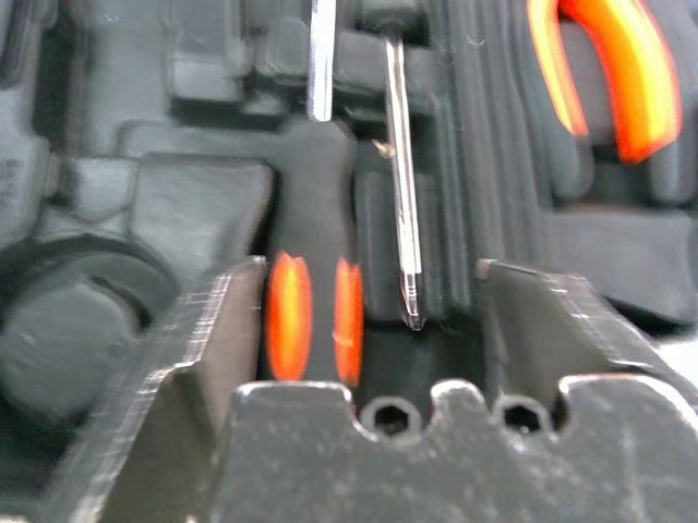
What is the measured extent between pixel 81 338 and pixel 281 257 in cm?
5.0

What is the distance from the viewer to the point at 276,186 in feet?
0.374

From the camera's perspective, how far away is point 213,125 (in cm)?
12.7

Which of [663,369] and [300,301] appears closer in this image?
[663,369]

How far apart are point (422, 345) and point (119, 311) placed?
0.251 ft

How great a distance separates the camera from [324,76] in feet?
0.410

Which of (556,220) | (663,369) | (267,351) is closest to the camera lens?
(663,369)

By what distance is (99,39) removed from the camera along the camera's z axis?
133mm

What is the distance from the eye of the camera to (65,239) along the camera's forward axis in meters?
0.105

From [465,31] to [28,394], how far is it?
152mm

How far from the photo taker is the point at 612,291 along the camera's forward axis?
11.9 cm

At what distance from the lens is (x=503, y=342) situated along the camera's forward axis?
0.083 meters

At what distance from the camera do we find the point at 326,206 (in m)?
0.113

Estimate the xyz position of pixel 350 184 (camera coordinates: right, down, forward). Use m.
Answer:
(0.002, -0.020, 0.120)

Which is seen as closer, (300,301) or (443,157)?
(300,301)

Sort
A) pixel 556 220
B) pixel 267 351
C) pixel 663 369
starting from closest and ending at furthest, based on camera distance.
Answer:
pixel 663 369 → pixel 267 351 → pixel 556 220

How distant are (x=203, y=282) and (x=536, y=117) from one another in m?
0.107

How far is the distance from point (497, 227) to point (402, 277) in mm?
28

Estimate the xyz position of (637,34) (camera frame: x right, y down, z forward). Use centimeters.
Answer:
(9.6, -7.4, 14.1)

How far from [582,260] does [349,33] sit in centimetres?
9.5

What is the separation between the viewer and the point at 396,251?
11.8cm

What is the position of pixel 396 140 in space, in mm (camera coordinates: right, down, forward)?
(15, -34, 125)

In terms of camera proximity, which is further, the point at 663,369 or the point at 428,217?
the point at 428,217
